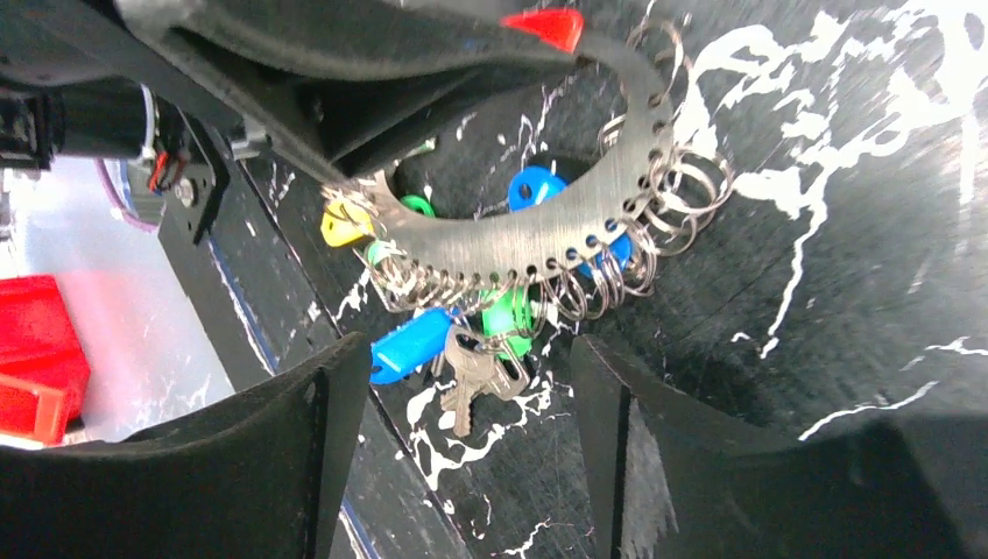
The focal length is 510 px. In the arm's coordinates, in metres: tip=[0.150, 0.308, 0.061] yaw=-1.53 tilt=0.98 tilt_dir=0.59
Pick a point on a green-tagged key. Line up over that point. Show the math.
Green-tagged key: at (506, 319)
Spot straight below the gripper: (550, 323)
Offset right in the picture ~ -0.016 m
Offset up in the picture ~ 0.001 m
Picture right, in the arm's axes = (cos(yaw), sin(yaw)) = (cos(-1.53), sin(-1.53)) = (0.041, -0.999)
Picture up, in the arm's axes = (-sin(yaw), cos(yaw)) = (0.999, 0.041)
Move = offset right * picture right + offset up * picture up = -0.016 * (0.041, -0.999) + 0.001 * (0.999, 0.041) = (0.000, 0.016) m
Goal = tip + move = (0.150, 0.308) + (0.000, 0.016) = (0.150, 0.324) m
Distance to move = sqrt(0.000**2 + 0.016**2) = 0.016 m
Lined up before the move (within 0.02 m)? 0.016 < 0.02, so yes
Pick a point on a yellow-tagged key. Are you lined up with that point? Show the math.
Yellow-tagged key: at (340, 232)
Spot straight below the gripper: (550, 323)
Offset right in the picture ~ -0.110 m
Offset up in the picture ~ 0.036 m
Picture right, in the arm's axes = (cos(yaw), sin(yaw)) = (cos(-1.53), sin(-1.53)) = (0.041, -0.999)
Picture up, in the arm's axes = (-sin(yaw), cos(yaw)) = (0.999, 0.041)
Move = offset right * picture right + offset up * picture up = -0.110 * (0.041, -0.999) + 0.036 * (0.999, 0.041) = (0.031, 0.111) m
Goal = tip + move = (0.150, 0.308) + (0.031, 0.111) = (0.181, 0.419) m
Distance to move = sqrt(0.031**2 + 0.111**2) = 0.115 m
Lined up (within 0.02 m)? 0.115 >= 0.02, so no
